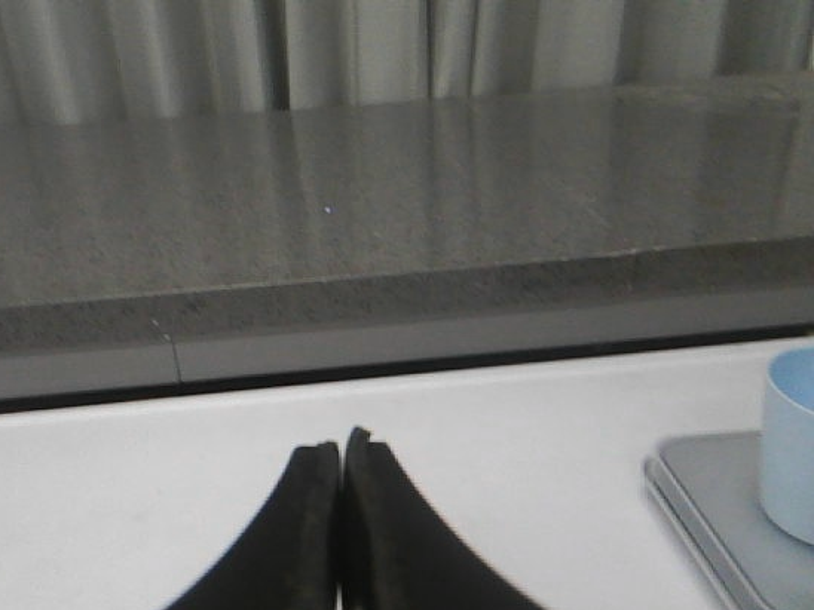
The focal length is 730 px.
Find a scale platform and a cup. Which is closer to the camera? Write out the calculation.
Scale platform: at (703, 478), depth ≈ 42.8 cm
Cup: at (786, 483), depth ≈ 37.3 cm
Comparison: 37.3 < 42.8
Closer: cup
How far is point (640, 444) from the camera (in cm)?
51.7
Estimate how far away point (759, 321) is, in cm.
63.7
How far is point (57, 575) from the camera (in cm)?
44.0
